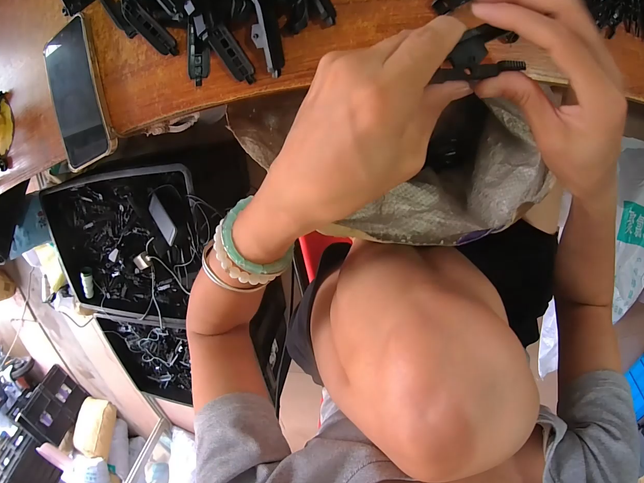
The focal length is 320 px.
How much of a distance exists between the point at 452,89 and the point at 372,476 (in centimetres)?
21.0

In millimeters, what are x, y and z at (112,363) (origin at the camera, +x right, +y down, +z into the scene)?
(-1353, 781, 1605)

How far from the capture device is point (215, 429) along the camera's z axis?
7.92 inches

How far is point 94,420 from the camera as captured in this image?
66.51 inches

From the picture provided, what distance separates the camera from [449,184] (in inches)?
15.01

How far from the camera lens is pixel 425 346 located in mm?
130

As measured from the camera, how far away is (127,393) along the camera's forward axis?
176.8 centimetres

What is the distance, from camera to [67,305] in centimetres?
94.9

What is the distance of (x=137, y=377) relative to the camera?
3.236 ft

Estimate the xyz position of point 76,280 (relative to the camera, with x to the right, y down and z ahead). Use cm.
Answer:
(-79.5, 12.2, 79.4)

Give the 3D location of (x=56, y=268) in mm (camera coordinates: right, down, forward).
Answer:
(-1004, 96, 885)

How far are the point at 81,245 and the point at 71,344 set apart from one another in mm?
1420

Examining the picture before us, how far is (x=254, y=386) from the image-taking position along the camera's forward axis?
9.41 inches

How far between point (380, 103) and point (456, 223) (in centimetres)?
20.9

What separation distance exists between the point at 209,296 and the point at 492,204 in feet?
0.946

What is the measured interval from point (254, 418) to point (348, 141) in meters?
0.207

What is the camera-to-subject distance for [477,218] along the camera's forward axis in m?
0.323
